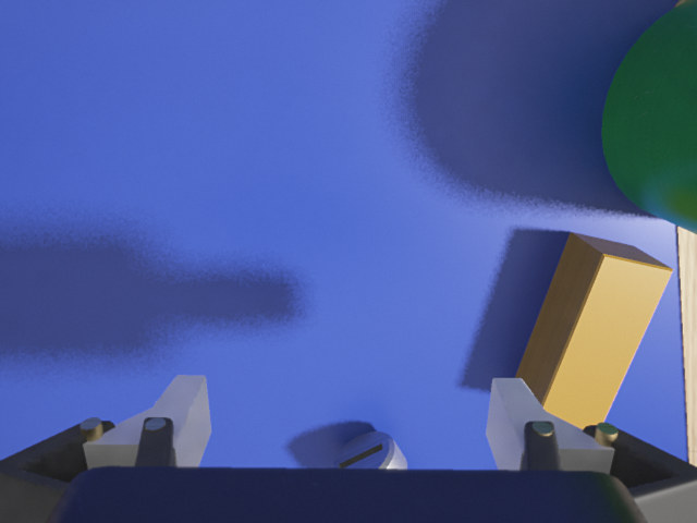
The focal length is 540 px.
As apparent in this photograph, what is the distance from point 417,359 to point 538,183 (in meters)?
0.09

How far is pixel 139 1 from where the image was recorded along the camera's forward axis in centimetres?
17.9

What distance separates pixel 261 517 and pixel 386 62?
152mm

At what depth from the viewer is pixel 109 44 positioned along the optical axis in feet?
0.60

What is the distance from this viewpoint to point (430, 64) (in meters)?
0.19

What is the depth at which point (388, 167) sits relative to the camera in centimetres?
20.0

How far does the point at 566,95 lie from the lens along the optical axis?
193 millimetres

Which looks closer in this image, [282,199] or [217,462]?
[282,199]

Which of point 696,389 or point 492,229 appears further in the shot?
point 696,389

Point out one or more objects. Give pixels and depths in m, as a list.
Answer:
- block [590, 327]: 0.194 m

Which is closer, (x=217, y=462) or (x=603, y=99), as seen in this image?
(x=603, y=99)

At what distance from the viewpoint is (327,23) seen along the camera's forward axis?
183 mm

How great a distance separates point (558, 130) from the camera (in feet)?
0.65

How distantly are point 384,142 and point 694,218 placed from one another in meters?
0.10

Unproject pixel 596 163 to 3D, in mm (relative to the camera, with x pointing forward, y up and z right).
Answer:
(202, 36, 92)

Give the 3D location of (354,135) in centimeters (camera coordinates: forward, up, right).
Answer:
(19.6, 4.5, 0.2)

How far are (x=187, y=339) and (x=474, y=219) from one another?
124 millimetres

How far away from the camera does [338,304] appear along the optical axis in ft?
0.71
